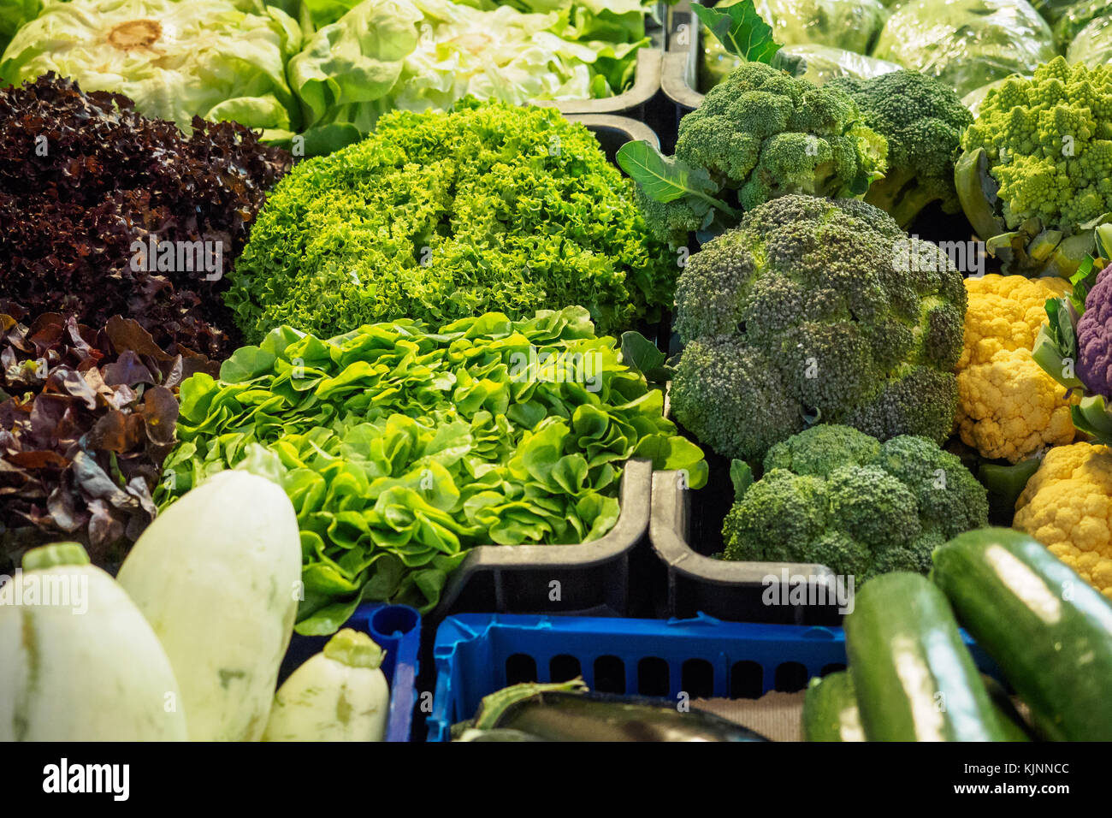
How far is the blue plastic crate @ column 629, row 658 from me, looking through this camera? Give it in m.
about 0.879 m
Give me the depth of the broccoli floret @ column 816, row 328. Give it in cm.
about 97.9 cm
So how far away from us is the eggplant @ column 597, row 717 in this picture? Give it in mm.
about 774 mm
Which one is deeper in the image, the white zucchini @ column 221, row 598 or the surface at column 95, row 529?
the surface at column 95, row 529
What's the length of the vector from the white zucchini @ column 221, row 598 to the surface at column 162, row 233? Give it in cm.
about 51.5 cm
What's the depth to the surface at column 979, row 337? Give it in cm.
about 105.7 cm
